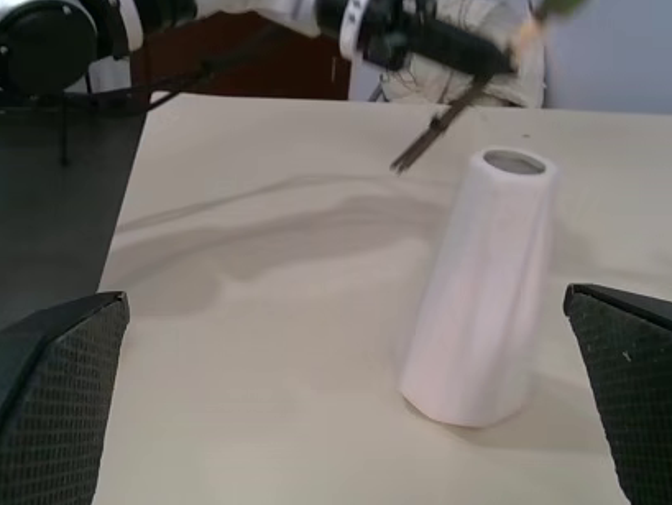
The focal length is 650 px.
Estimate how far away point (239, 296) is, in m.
0.442
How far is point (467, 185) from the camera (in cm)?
31.0
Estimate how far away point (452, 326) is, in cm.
33.2
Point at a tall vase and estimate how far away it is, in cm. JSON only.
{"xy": [483, 282], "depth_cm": 31.7}
